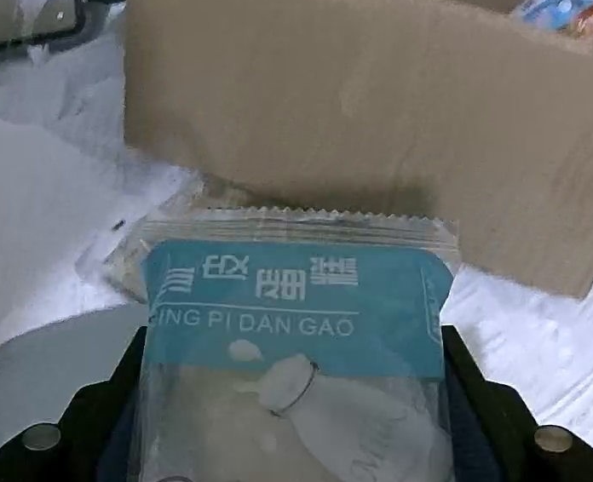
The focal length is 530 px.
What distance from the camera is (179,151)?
0.28 m

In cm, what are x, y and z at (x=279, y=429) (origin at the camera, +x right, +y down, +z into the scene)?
(-0.3, 3.3, 8.9)

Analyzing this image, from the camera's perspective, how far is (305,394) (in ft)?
0.30

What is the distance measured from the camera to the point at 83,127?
34.2 cm

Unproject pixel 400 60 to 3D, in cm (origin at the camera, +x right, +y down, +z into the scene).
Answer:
(4.3, -7.3, 20.3)

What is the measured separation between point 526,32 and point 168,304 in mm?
166

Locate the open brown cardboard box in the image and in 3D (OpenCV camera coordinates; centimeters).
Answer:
(389,118), at (4.0, -5.2, 21.8)

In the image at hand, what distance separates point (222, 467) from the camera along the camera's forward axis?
0.08m

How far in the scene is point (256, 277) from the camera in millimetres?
105

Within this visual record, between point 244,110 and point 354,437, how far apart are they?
0.616 ft

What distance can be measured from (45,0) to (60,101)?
0.413ft

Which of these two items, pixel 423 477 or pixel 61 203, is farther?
pixel 61 203

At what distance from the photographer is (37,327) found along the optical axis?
23.5 centimetres

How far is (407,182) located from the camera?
9.06 inches

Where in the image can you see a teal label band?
(295, 326)

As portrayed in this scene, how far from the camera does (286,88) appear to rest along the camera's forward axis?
230 millimetres

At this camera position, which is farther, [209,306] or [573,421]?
[573,421]

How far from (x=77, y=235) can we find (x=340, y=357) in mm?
223

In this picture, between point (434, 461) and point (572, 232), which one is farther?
point (572, 232)
